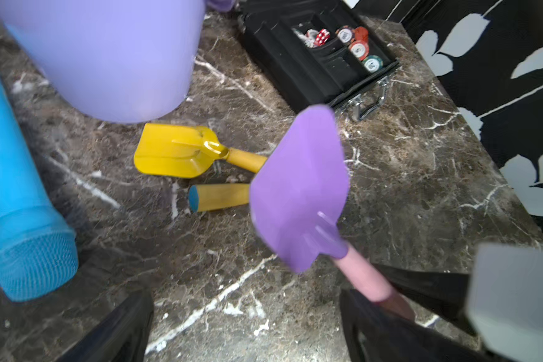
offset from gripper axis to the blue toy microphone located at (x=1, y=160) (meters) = left 0.195, up 0.026
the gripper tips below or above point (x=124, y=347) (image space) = above
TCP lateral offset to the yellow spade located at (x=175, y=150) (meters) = left 0.076
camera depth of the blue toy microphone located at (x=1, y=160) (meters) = 0.166
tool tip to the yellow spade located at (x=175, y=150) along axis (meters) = 0.155
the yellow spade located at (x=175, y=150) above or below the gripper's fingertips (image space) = above
